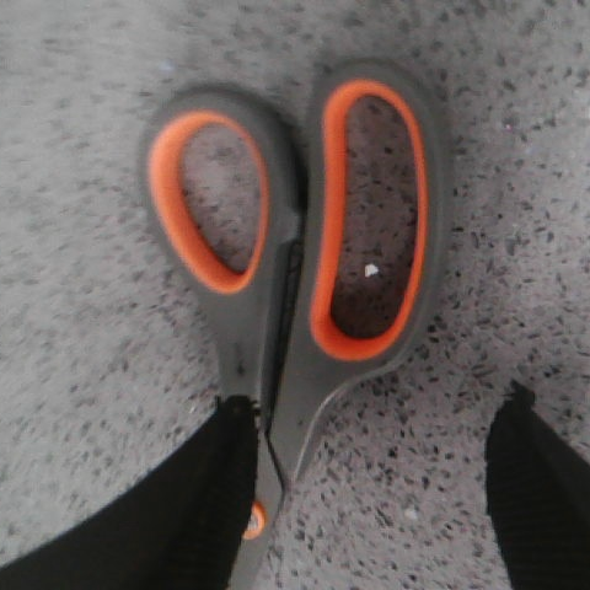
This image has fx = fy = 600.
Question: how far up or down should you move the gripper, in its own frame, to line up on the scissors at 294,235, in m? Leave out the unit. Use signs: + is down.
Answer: -0.029

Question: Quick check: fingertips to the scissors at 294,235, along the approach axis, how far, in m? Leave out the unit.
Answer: 0.042

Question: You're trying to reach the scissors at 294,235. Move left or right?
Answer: left

